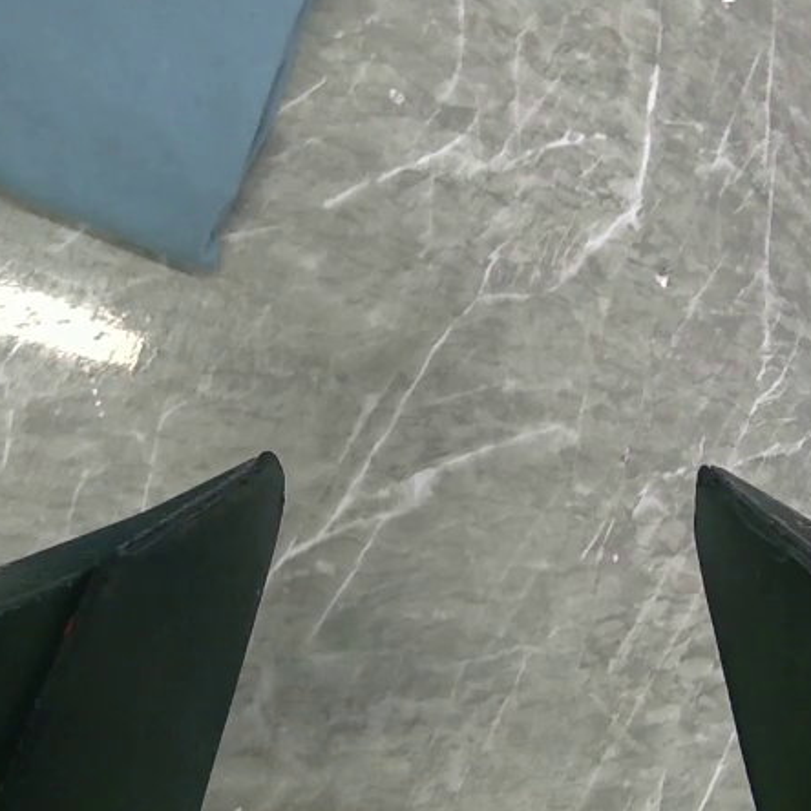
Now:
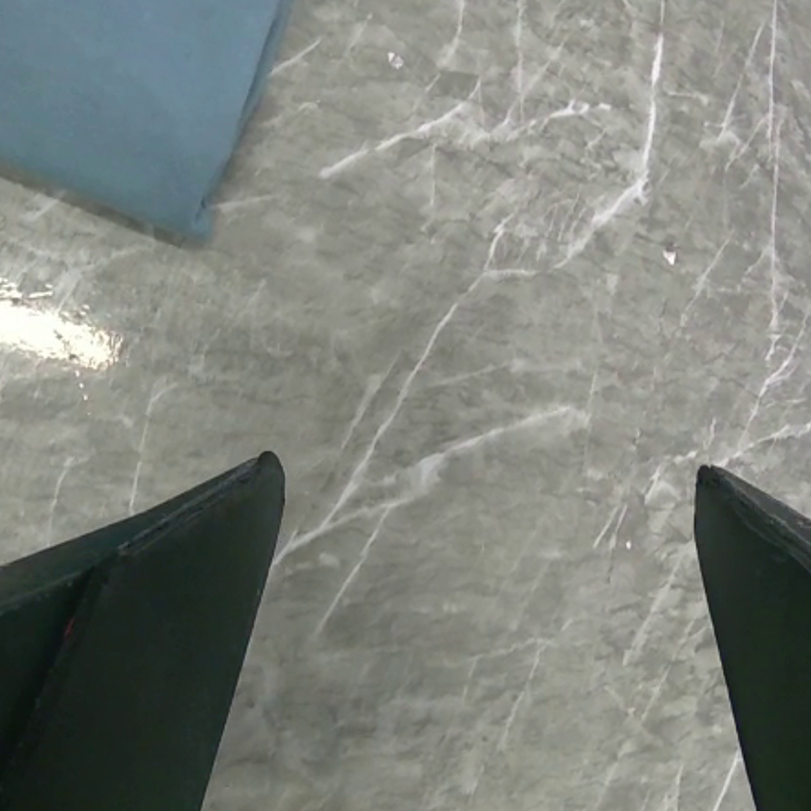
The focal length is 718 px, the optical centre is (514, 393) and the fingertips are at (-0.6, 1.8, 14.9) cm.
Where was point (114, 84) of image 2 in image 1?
[132, 130]
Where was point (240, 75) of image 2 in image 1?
[247, 119]
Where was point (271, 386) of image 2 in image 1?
[273, 404]
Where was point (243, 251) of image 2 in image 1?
[250, 278]
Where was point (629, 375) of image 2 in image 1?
[619, 394]
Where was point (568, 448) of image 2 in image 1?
[558, 464]
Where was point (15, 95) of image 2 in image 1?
[43, 142]
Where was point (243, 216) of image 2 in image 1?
[251, 245]
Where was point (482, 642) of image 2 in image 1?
[471, 647]
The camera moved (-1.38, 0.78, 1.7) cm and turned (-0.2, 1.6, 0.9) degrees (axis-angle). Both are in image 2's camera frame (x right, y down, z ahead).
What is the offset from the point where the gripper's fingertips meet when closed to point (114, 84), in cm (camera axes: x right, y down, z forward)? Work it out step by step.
In image 1: (132, 130)
Lens distortion: small
Without the rotation = (132, 130) rotated by (0.2, -1.6, -0.9) degrees = (101, 129)
Disparity in y = 129 − 84 = 45 px
Pixels from centre = 129 − 393 = -264 px
Depth = (focal length × move down − pixels from centre × move ahead) ÷ disparity = (718 × 0.78 − (-264) × 1.7) ÷ 45 = (560.04 − (-448.8)) ÷ 45 = 1008.84 ÷ 45 = 22.4 cm
Right of the camera ≈ -12.7 cm
Down from the camera ≈ -9.8 cm
From the fingertips = (right, down, depth) − fingertips = (-12.7, -9.8, 22.4) − (-0.6, 1.8, 14.9) = (-12.1, -11.6, 7.5) cm
Would the fingertips close on that exact spot? no
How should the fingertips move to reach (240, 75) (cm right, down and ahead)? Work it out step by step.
In image 1: (247, 119)
Lens distortion: small
Without the rotation = (247, 119) rotated by (0.2, -1.6, -0.9) degrees = (219, 118)
Disparity in y = 118 − 75 = 43 px
Pixels from centre = 118 − 393 = -275 px
Depth = (focal length × move down − pixels from centre × move ahead) ÷ disparity = (718 × 0.78 − (-275) × 1.7) ÷ 43 = (560.04 − (-467.5)) ÷ 43 = 1027.54 ÷ 43 = 23.9 cm
Right of the camera ≈ -9.3 cm
Down from the camera ≈ -10.8 cm
From the fingertips = (right, down, depth) − fingertips = (-9.3, -10.8, 23.9) − (-0.6, 1.8, 14.9) = (-8.7, -12.6, 9.0) cm
Would the fingertips close on that exact spot? no
